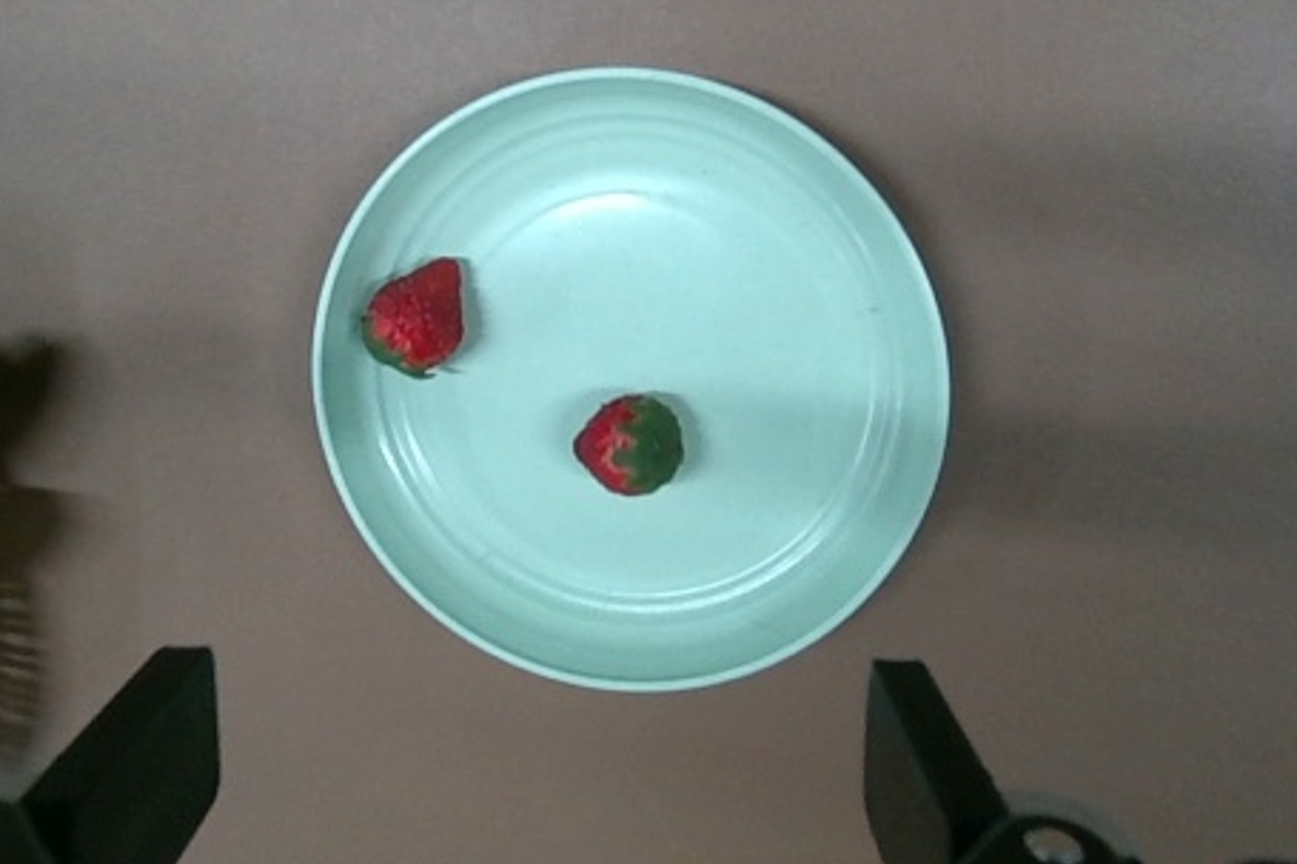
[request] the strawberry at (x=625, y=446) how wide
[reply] I'd put it at 3.1 cm.
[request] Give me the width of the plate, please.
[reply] 19.7 cm, roughly.
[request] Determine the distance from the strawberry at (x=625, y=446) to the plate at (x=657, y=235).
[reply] Estimated: 6.8 cm.
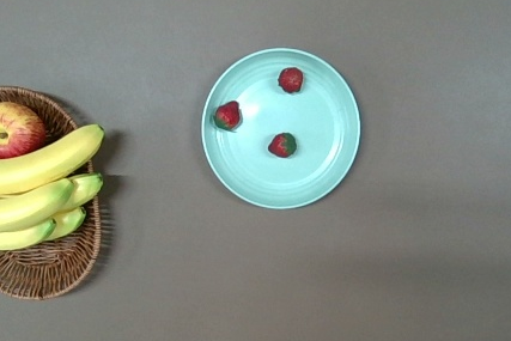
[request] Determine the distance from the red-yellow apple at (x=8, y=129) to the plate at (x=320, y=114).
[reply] Estimated: 37.9 cm.
